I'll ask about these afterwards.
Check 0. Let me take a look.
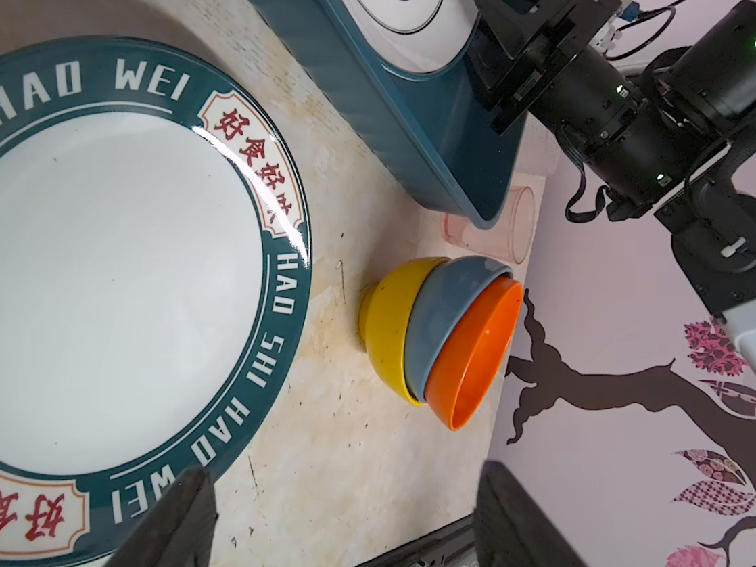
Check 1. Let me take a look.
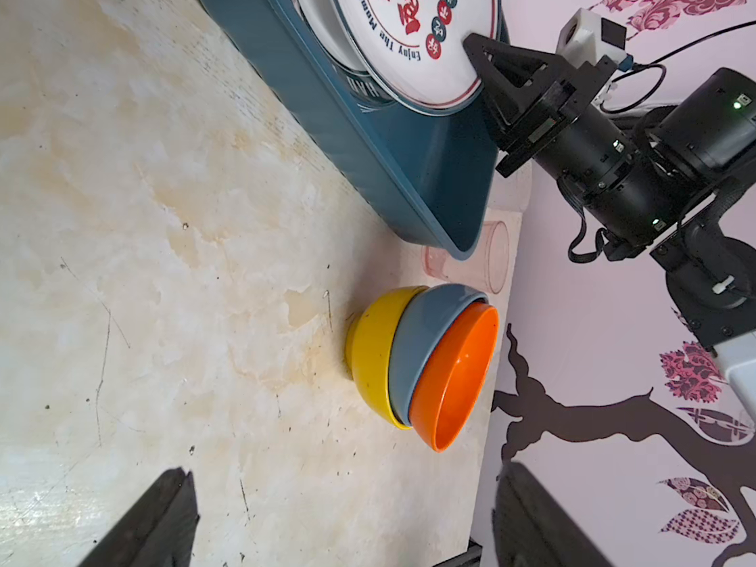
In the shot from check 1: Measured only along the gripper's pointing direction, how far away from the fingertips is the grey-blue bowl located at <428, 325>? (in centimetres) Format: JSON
{"value_cm": 20.4}
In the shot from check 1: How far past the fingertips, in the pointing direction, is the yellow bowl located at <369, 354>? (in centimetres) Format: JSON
{"value_cm": 21.5}
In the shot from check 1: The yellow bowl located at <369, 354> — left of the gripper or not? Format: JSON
{"value": false}
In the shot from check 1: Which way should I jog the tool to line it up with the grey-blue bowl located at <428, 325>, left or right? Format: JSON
{"value": "right"}
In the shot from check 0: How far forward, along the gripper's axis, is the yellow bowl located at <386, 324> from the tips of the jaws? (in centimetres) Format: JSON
{"value_cm": 20.9}
